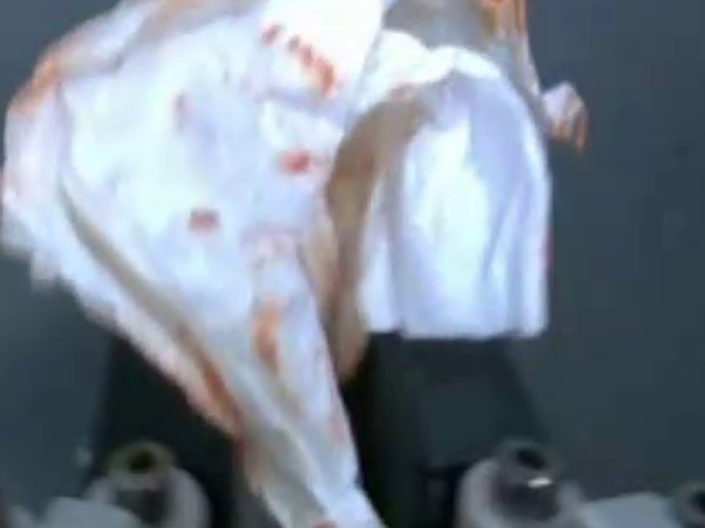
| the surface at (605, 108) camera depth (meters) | 0.15 |
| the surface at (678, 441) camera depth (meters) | 0.12 |
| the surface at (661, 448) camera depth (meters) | 0.12 |
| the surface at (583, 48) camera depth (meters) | 0.15 |
